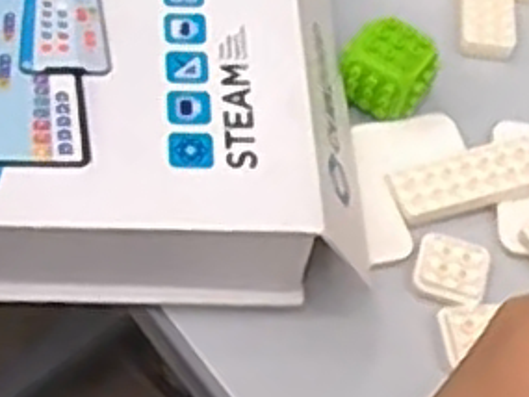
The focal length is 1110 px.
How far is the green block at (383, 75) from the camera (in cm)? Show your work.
Edge pixels: (389, 17), (389, 121)
True span ≈ 4.5 cm
Apparent span = 121 − 17 = 104 px
Depth = focal length × true span / apparent span = 1110 × 4.5 / 104 = 48.0 cm
